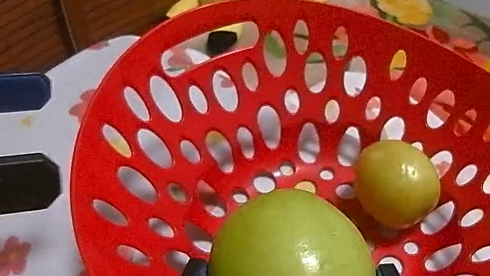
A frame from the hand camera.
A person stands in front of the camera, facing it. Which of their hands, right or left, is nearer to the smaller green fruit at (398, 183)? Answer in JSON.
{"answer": "left"}
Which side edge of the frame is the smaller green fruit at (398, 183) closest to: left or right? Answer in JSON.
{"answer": "right"}
